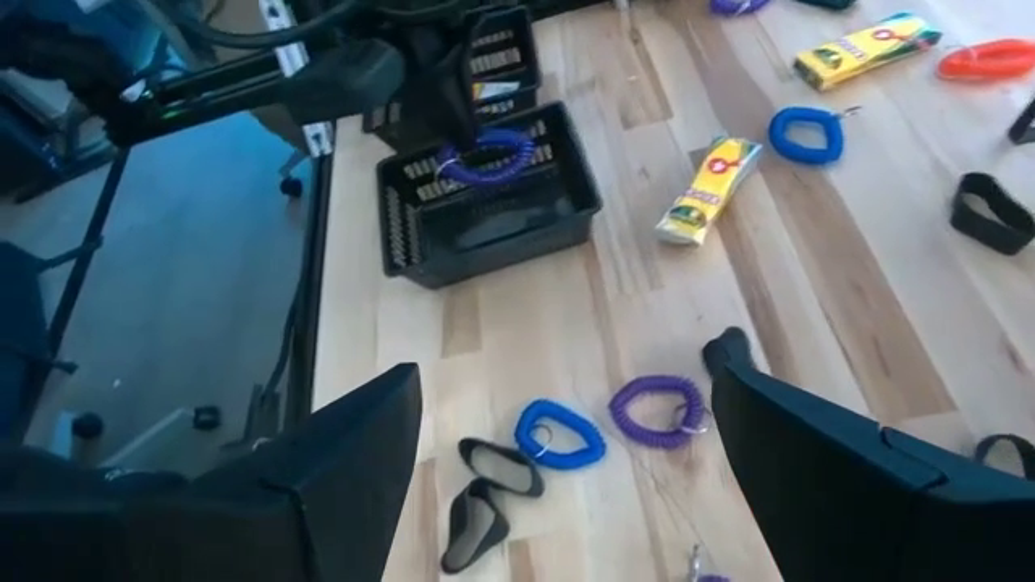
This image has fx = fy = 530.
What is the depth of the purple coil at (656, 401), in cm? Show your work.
Real span: about 4.4 cm
Opposite edges: (656, 375), (656, 447)
Span in pixels = 447 - 375 = 72 px
Depth = focal length * real span / span in pixels = 530 * 4.4 / 72 = 32.4 cm
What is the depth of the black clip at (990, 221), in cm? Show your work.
Real span: about 3.3 cm
Opposite edges: (980, 242), (1005, 191)
Span in pixels = sqrt((1005 - 980)^2 + (242 - 191)^2) = 57 px
Depth = focal length * real span / span in pixels = 530 * 3.3 / 57 = 30.7 cm
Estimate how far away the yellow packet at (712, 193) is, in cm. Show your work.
Real span: about 2.7 cm
Opposite edges: (694, 181), (726, 202)
Span in pixels = sqrt((726 - 694)^2 + (202 - 181)^2) = 38 px
Depth = focal length * real span / span in pixels = 530 * 2.7 / 38 = 37.7 cm
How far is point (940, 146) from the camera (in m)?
0.368
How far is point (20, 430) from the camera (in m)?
1.541
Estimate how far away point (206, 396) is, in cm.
146.3
